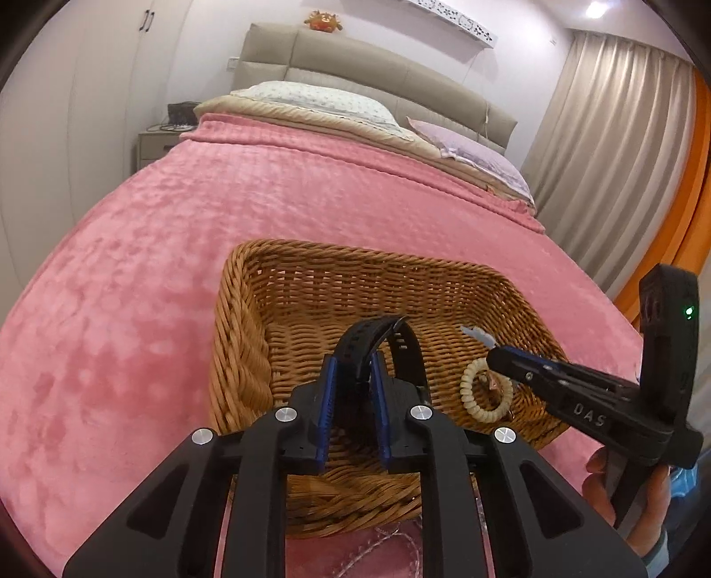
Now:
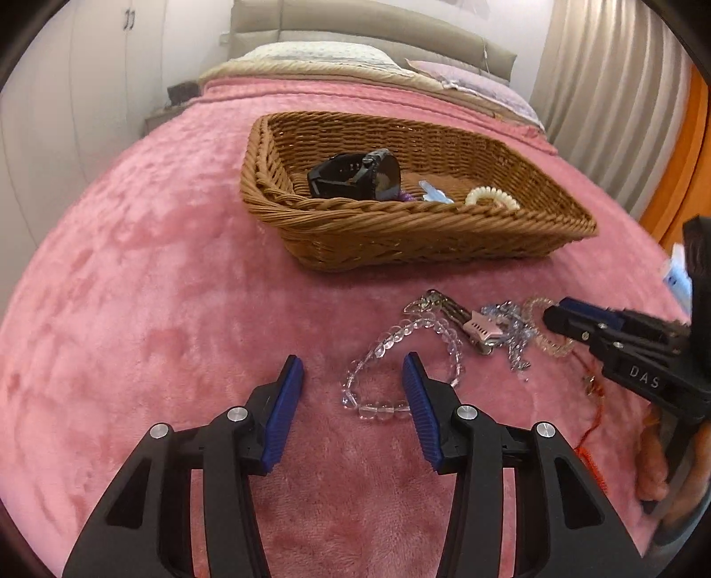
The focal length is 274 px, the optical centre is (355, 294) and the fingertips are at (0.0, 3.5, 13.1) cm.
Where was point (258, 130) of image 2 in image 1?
[231, 275]
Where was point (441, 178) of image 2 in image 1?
[433, 325]
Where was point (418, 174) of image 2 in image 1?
[410, 322]
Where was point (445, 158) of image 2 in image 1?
[442, 299]
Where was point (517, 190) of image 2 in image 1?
[510, 339]
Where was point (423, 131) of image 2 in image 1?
[424, 271]
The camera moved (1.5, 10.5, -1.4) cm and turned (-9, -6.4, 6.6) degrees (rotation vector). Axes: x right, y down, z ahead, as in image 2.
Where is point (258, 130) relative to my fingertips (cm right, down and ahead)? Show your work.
In image 1: (231, 275)
Lens distortion: too large to triangulate
Depth by eye ≈ 16.7 cm
Right of the camera ≈ -7.1 cm
Down from the camera ≈ -12.1 cm
From the fingertips = (right, down, depth) - fingertips = (-7.1, -12.1, 16.7) - (0.0, 3.5, 13.1) = (-7.1, -15.6, 3.6) cm
If I closed now, would that point be between the fingertips? no
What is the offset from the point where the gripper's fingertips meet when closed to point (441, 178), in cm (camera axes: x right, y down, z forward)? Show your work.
In image 1: (433, 325)
Lens distortion: too large to triangulate
Depth by eye ≈ 26.9 cm
Right of the camera ≈ 9.3 cm
Down from the camera ≈ -12.7 cm
From the fingertips = (right, down, depth) - fingertips = (9.3, -12.7, 26.9) - (0.0, 3.5, 13.1) = (9.3, -16.2, 13.8) cm
If I closed now, would that point be between the fingertips? no
